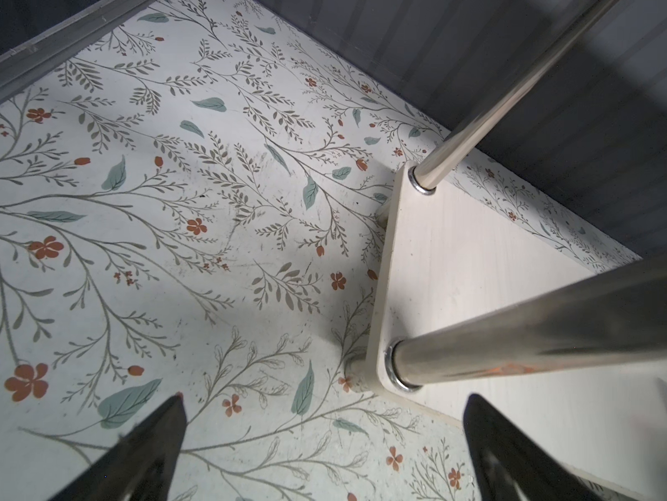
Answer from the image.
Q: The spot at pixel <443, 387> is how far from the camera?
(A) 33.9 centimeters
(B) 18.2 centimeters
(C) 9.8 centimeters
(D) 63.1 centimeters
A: B
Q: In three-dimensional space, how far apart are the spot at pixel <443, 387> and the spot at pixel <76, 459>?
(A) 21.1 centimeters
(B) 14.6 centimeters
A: A
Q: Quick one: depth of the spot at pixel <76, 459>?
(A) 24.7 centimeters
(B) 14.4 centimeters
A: B
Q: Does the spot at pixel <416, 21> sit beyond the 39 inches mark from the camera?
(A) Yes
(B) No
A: B
